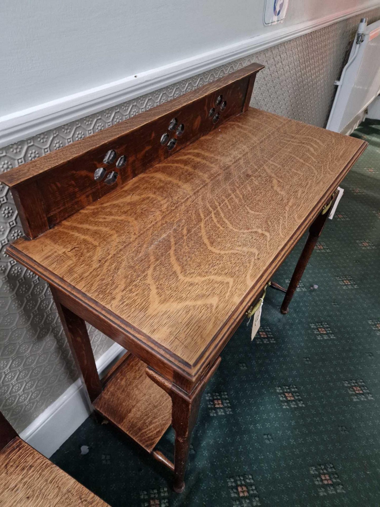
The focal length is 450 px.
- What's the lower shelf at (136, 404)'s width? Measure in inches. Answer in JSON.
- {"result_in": 8.5}
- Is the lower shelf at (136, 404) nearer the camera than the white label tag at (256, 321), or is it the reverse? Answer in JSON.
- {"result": "white label tag"}
